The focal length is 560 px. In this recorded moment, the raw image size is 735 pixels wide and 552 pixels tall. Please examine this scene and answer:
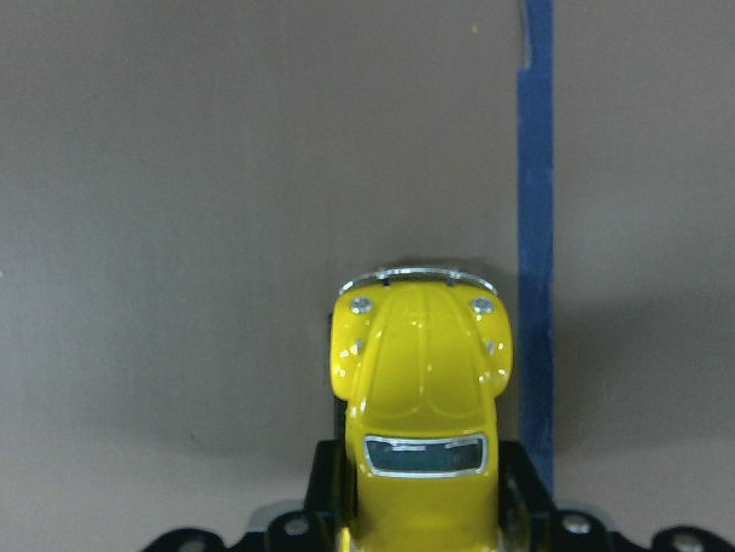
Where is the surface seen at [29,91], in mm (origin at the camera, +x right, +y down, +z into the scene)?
(-90, -49, 150)

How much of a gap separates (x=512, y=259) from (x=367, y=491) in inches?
2.90

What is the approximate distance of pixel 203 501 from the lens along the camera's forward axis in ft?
0.546

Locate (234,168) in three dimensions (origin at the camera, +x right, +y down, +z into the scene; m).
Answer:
(-0.036, -0.029, 0.153)

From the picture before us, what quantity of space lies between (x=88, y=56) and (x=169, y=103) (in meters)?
0.024

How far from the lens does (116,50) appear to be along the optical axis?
0.148 metres

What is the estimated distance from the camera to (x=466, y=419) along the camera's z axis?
134mm

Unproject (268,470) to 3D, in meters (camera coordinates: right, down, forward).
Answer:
(-0.029, 0.057, 0.165)

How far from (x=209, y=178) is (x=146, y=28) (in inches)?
1.65

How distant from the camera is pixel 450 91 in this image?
0.150 m

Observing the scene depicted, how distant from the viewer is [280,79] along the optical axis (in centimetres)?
15.0

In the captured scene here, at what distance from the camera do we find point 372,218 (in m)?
0.155

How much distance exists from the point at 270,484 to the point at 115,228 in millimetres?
86

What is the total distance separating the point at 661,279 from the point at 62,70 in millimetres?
175

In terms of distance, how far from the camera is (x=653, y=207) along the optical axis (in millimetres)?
155

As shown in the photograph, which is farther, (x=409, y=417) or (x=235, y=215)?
(x=235, y=215)

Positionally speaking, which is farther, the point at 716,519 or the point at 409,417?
the point at 716,519

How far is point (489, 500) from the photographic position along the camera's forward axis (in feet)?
0.430

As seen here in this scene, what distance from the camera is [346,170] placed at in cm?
15.3

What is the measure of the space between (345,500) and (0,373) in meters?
0.105
